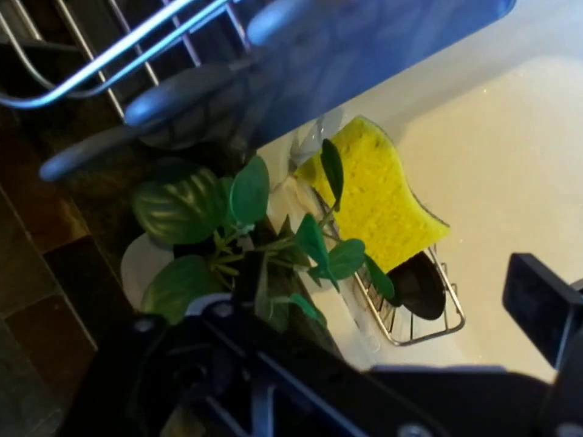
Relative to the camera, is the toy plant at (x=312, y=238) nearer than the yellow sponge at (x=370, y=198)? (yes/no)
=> yes
